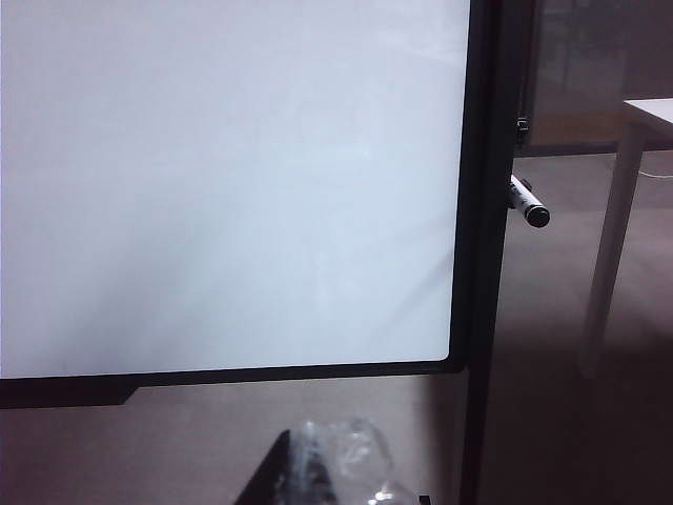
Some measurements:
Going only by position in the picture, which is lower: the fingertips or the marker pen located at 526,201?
The fingertips

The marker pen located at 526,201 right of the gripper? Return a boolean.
True

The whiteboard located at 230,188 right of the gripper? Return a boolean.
False

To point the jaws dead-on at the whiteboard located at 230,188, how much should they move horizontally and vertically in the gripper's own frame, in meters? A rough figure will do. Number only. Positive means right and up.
[-0.09, -0.08]

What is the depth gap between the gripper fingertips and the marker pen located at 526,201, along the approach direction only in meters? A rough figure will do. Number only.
0.26

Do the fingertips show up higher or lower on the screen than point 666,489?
Higher

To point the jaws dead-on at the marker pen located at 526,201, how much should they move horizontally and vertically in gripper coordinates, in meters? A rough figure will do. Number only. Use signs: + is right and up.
[0.14, -0.07]

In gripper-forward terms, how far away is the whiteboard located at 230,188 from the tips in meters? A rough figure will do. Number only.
0.30

